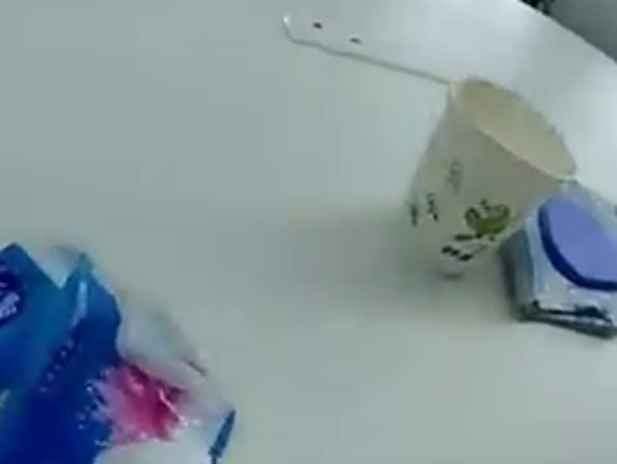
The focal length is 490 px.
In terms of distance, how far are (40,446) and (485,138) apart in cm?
19.1

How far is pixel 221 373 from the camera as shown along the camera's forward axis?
165 millimetres

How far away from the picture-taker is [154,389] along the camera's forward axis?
0.141 metres

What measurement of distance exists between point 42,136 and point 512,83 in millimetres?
475

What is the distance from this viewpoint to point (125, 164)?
0.215 meters

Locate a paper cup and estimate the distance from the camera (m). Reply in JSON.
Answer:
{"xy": [480, 171], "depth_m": 0.193}

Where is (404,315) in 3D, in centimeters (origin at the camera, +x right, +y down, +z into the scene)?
(4.4, 3.6, 21.4)

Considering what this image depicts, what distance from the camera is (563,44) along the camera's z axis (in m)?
0.854

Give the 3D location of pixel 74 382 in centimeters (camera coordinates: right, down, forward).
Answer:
(-6.9, 4.5, 12.7)

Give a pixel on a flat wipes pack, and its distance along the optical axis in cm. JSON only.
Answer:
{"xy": [586, 260], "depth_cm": 28.7}

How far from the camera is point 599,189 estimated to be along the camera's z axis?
413 millimetres

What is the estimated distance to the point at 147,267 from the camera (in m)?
0.182

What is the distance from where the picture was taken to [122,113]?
0.239m

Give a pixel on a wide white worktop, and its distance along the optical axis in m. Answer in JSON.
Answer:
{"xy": [131, 53], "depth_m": 0.281}

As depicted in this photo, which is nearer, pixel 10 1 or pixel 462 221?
pixel 462 221

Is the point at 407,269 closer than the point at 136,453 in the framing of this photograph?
No

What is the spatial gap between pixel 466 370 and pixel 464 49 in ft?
1.362

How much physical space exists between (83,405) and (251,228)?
0.363 ft

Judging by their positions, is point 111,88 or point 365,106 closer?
point 111,88

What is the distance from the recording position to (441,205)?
8.46 inches
